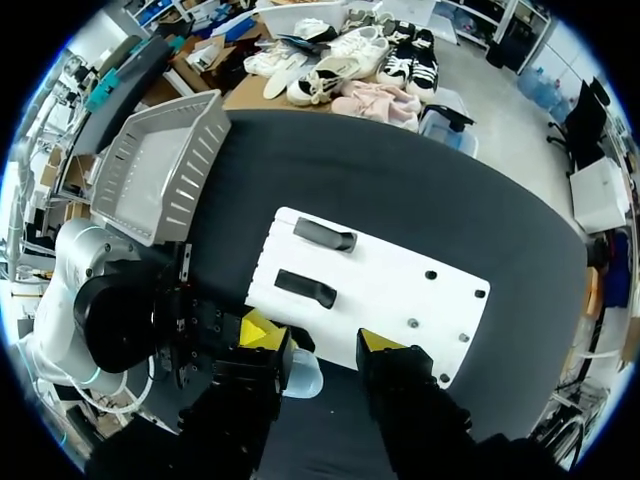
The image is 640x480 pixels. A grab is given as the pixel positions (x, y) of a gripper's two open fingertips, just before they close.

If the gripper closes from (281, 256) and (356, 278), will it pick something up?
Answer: No

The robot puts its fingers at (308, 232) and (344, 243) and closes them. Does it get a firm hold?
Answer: No

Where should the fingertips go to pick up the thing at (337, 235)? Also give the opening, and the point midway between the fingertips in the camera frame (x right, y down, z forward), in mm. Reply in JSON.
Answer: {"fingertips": [[319, 255], [332, 220]], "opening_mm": 43, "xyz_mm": [2, -15, 238]}

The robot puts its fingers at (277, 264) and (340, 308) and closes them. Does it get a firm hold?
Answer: Yes

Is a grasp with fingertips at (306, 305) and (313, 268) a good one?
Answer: Yes

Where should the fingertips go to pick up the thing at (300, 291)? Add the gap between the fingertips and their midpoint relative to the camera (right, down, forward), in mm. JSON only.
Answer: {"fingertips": [[301, 303], [314, 269]], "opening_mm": 43, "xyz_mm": [-18, 40, 235]}

